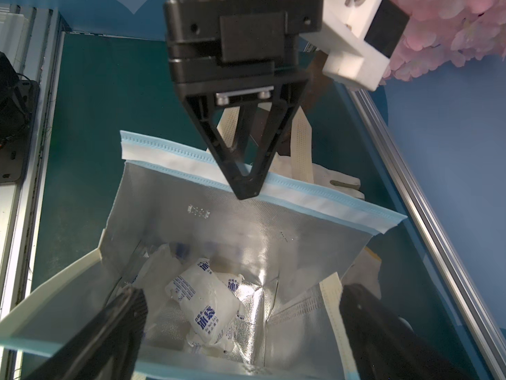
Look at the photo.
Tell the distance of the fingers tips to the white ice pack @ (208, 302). Distance is 25.6 cm.
